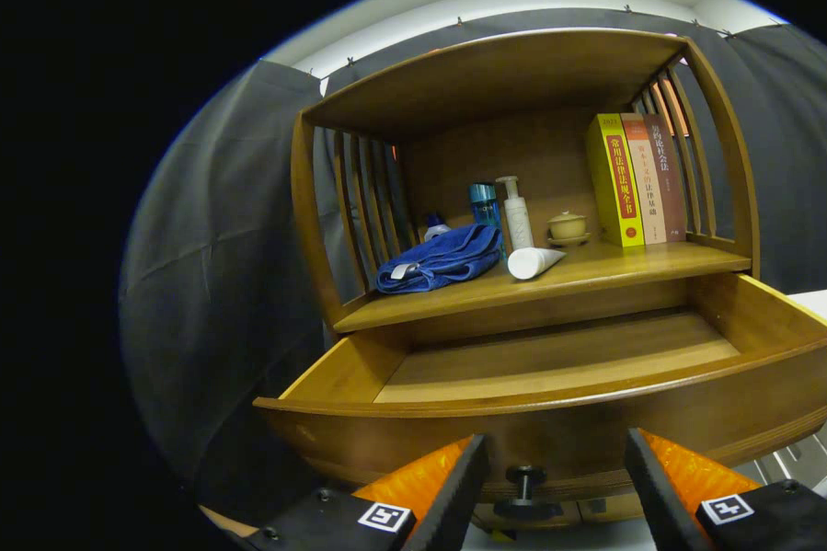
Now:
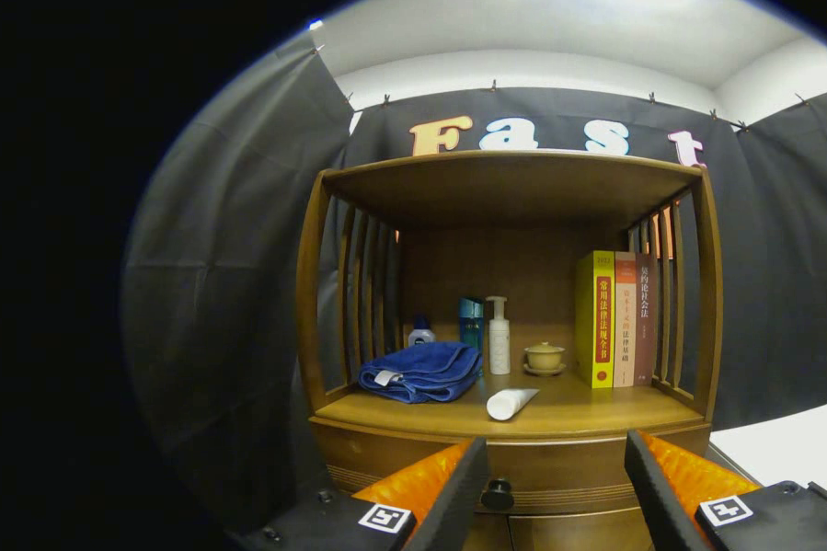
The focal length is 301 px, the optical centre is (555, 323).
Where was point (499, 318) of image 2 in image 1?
[513, 197]
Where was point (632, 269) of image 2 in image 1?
[642, 127]
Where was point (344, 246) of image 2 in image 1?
[338, 167]
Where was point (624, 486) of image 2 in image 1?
[675, 342]
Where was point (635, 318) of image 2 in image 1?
[655, 172]
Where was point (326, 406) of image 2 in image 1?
[345, 317]
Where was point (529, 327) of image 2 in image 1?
[546, 201]
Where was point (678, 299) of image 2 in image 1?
[695, 147]
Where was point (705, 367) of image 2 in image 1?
[739, 204]
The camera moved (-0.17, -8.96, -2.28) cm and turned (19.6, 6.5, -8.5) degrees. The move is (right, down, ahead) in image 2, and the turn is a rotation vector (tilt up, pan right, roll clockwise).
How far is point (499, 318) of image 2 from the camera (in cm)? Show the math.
Match in image 1: (513, 197)
Lens distortion: too large to triangulate
Estimated depth ≈ 64.7 cm
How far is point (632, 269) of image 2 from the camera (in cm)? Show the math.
Match in image 1: (642, 127)
Lens distortion: too large to triangulate
Estimated depth ≈ 54.1 cm
